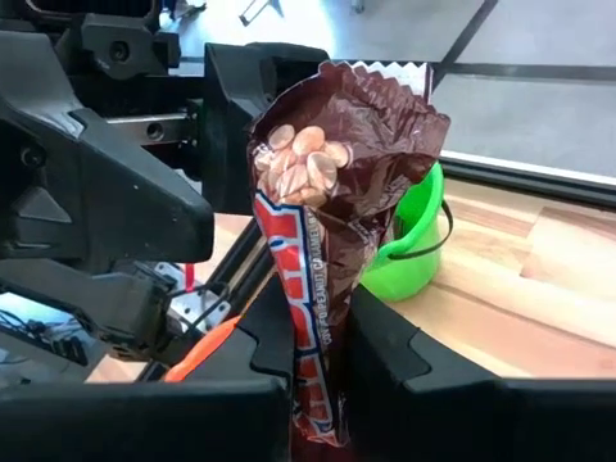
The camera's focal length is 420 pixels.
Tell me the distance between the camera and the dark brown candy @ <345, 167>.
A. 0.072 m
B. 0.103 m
A
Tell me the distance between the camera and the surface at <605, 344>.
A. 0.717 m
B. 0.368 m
B
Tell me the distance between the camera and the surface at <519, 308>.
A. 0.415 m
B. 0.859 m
A
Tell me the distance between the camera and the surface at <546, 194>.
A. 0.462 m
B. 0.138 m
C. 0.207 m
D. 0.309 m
A
